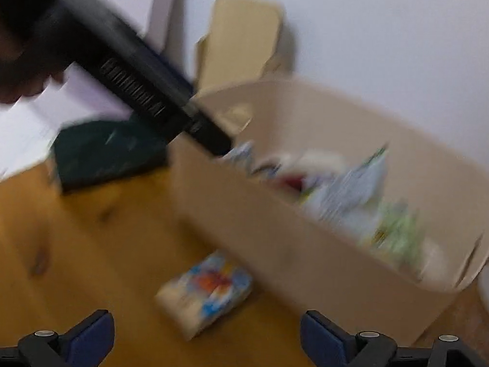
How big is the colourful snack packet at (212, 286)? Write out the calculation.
Actual size ~ 7.4 cm
Edge pixels: (170, 317), (241, 267)
Apparent size = sqrt((241 - 170)**2 + (317 - 267)**2) = 87 px
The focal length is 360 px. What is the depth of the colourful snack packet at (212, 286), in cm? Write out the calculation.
Distance = focal length * actual size / apparent size = 360 * 7.4 / 87 = 30.6 cm
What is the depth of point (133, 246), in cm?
35.2
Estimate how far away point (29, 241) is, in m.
0.351
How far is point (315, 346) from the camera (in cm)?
11.4
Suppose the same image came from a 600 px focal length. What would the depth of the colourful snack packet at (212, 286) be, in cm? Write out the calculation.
Distance = focal length * actual size / apparent size = 600 * 7.4 / 87 = 51.0 cm
